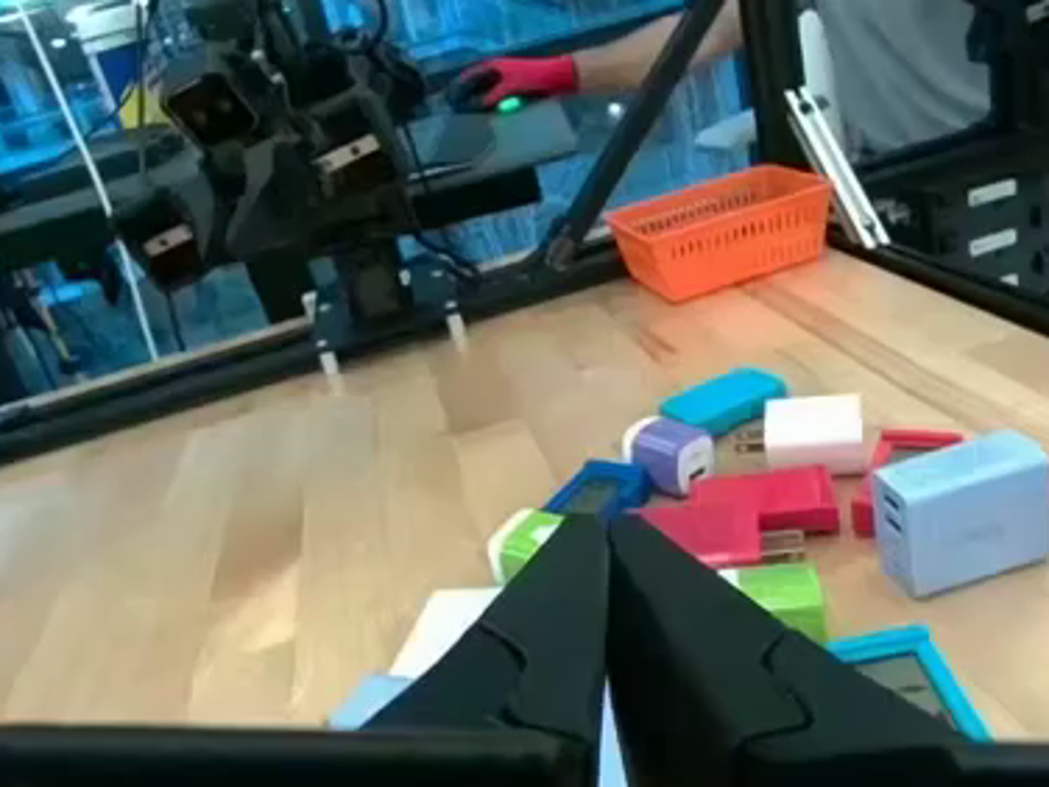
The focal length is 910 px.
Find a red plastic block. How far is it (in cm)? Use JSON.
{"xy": [788, 495], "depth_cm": 39.4}
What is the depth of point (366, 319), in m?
0.757
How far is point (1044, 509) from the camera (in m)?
0.328
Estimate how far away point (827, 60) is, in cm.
76.5
